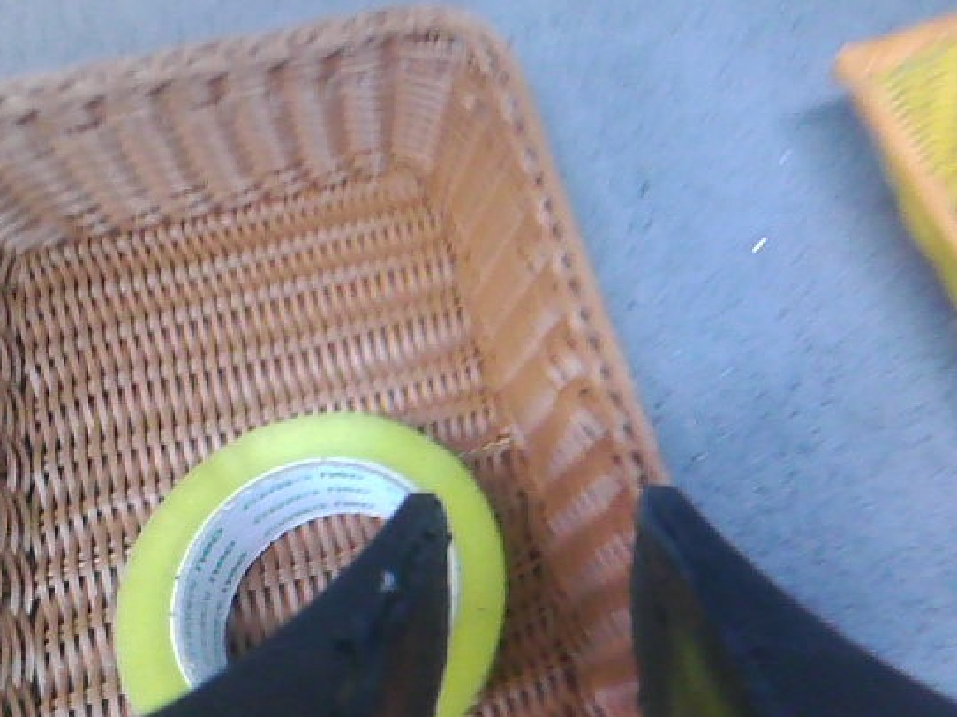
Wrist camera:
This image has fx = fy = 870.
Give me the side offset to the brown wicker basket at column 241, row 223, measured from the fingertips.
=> 4.6 inches left
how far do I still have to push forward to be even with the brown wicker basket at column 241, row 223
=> 10.1 inches
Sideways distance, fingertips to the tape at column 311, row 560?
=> 3.0 inches left
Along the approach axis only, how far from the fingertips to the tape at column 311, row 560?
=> 6.2 inches
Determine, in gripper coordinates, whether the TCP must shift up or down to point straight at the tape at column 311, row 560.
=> down
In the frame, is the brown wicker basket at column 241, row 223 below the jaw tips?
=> no
